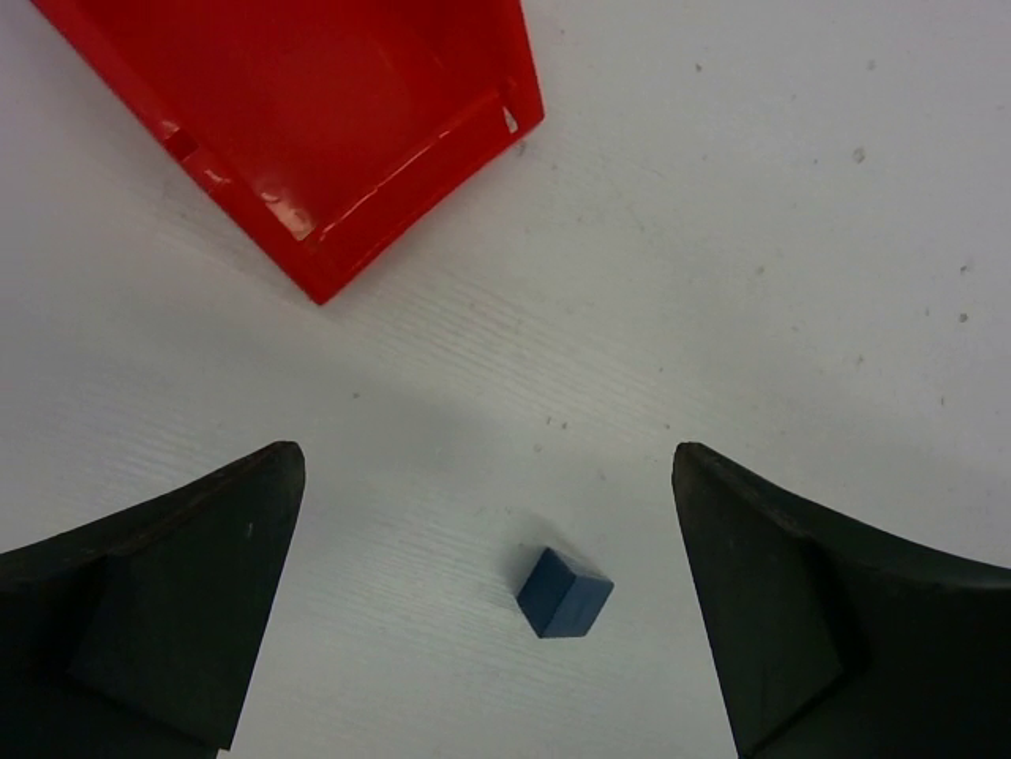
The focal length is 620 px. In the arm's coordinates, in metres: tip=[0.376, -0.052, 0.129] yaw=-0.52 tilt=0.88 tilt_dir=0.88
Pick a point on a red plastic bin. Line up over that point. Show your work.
Red plastic bin: at (327, 119)
Where the gripper would land: (434, 445)
Error right in the picture: about -0.045 m
Error up in the picture: about 0.135 m
Picture right, in the arm's axes = (cos(yaw), sin(yaw)) = (cos(-0.52), sin(-0.52)) = (0.868, -0.497)
Picture up, in the arm's axes = (-sin(yaw), cos(yaw)) = (0.497, 0.868)
Move = error right * picture right + error up * picture up = -0.045 * (0.868, -0.497) + 0.135 * (0.497, 0.868) = (0.028, 0.140) m
Target = tip + move = (0.376, -0.052) + (0.028, 0.140) = (0.404, 0.088) m
Distance to move = sqrt(0.028^2 + 0.140^2) = 0.143 m
Lined up before moving (within 0.02 m)? 0.143 >= 0.02, so no
